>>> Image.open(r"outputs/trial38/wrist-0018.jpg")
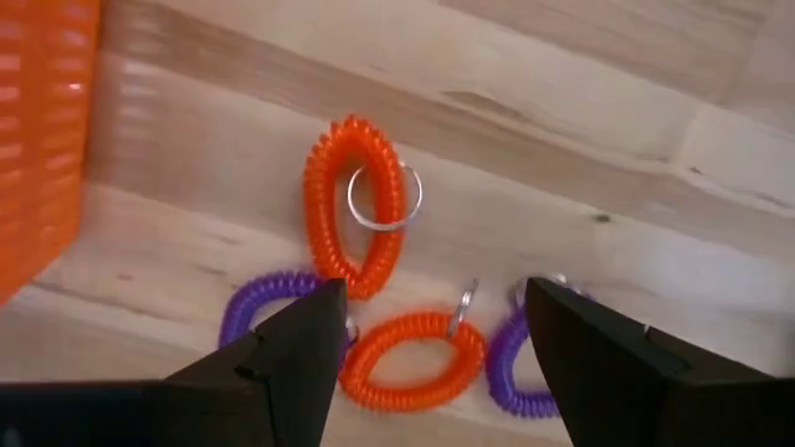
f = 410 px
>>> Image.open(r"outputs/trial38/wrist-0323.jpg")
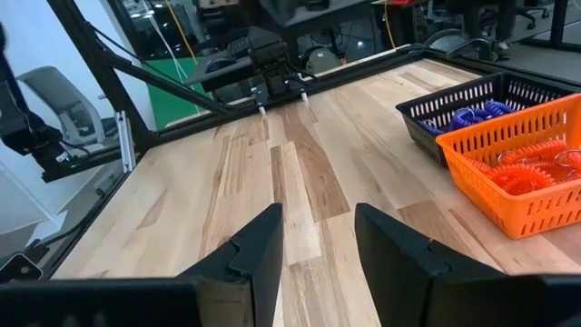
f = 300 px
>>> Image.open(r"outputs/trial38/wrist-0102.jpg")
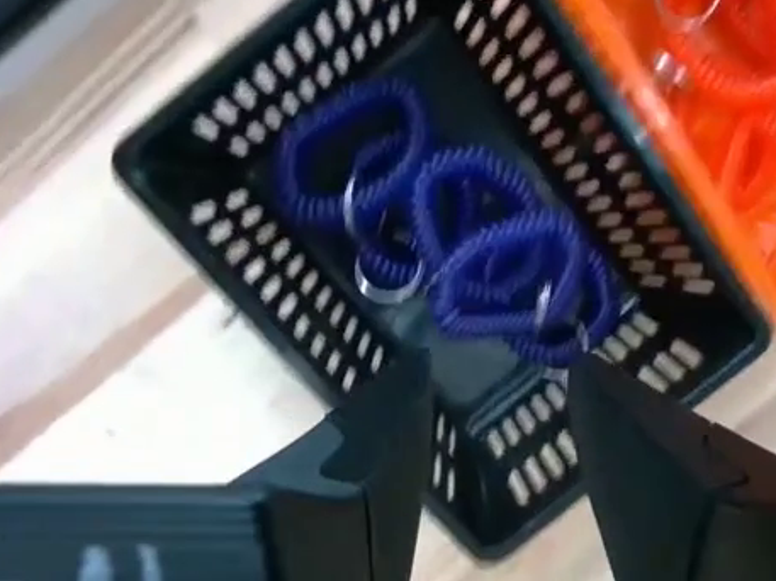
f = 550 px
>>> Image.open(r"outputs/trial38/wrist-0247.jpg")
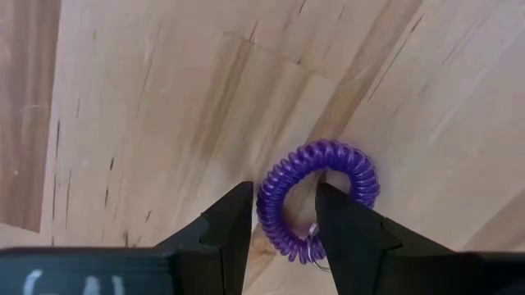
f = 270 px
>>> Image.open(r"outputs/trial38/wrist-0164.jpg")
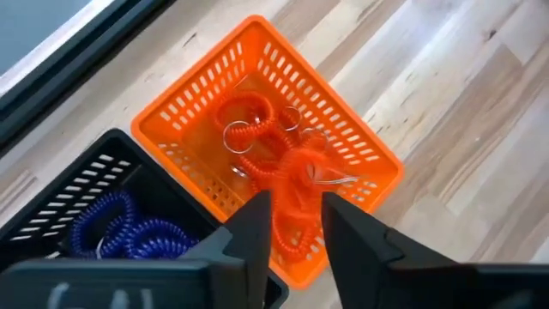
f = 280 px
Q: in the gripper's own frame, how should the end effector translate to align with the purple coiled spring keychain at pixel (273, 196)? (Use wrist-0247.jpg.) left by 0.7 cm, then up by 0.7 cm
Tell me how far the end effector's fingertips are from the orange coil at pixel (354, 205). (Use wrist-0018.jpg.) ~4.9 cm
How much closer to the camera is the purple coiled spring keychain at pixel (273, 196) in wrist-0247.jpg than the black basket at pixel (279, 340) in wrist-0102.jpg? 4.7 cm
